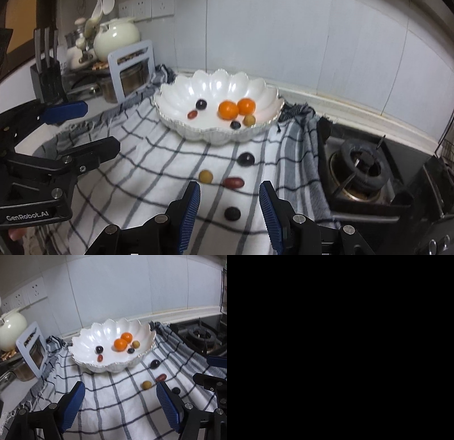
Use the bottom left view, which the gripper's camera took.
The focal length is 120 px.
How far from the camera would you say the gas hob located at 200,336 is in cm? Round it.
roughly 34 centimetres

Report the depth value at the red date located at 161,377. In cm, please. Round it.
roughly 27 centimetres

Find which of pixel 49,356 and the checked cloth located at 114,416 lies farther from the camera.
pixel 49,356

